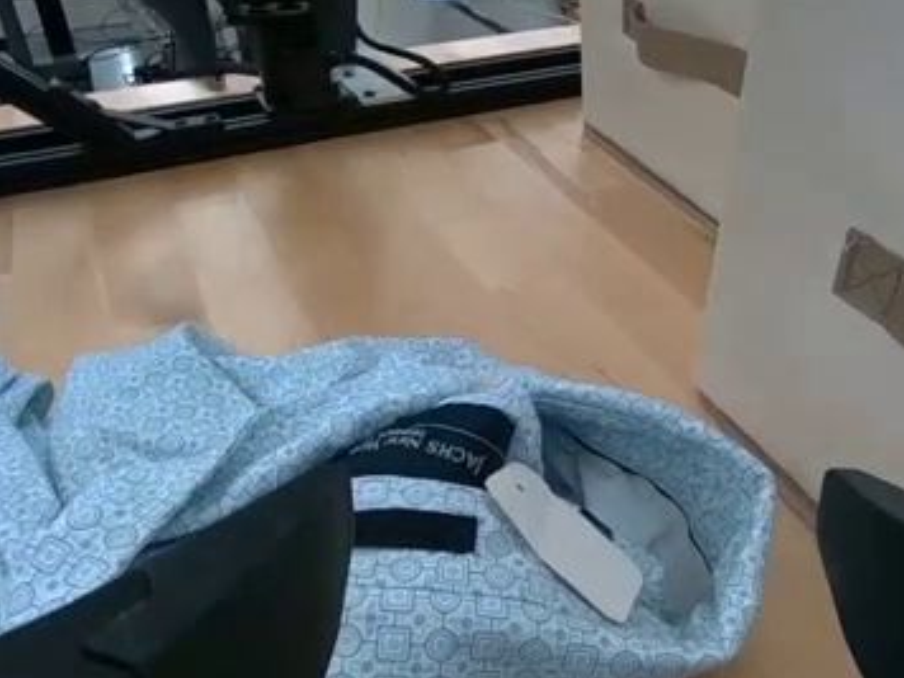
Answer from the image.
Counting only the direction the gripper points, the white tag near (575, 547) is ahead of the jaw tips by nine centimetres.
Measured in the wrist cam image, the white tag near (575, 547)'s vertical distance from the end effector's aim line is six centimetres down.
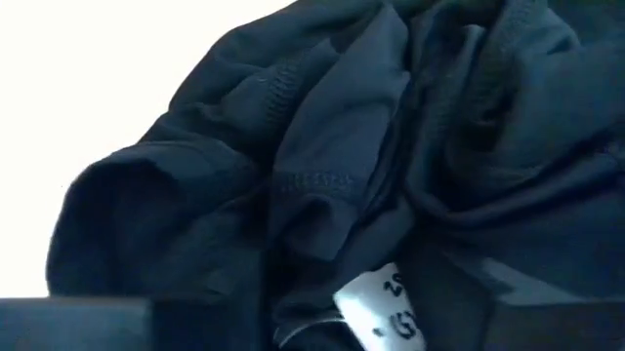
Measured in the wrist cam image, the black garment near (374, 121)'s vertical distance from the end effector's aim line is four centimetres up.
